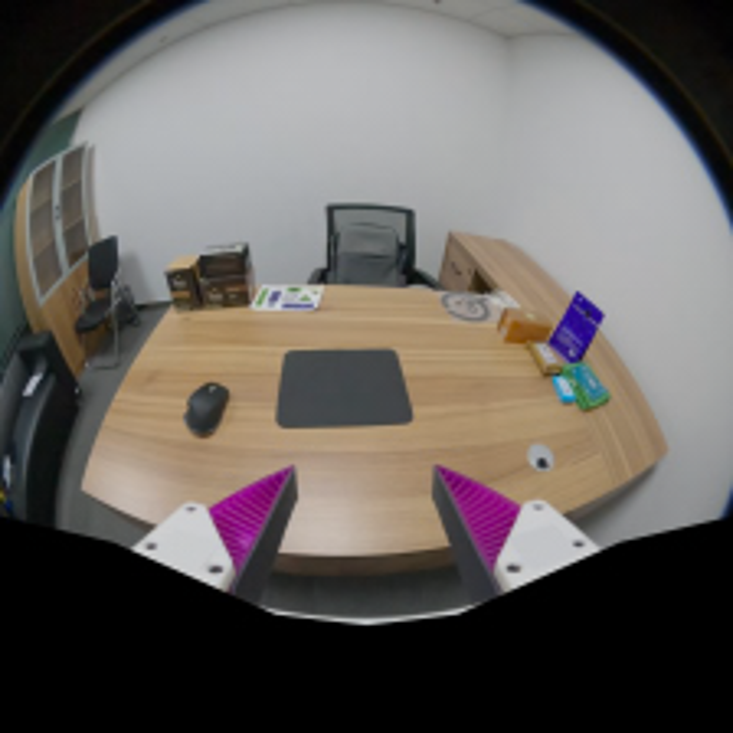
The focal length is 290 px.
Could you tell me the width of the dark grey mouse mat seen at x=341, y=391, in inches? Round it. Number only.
10
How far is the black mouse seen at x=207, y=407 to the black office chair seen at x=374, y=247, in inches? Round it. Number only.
39
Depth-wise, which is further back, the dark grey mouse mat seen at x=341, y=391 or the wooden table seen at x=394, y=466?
dark grey mouse mat
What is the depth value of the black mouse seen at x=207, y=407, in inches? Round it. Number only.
18
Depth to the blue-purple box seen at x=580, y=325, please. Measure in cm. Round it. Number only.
65
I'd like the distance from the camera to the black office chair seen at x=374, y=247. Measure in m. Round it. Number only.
1.18
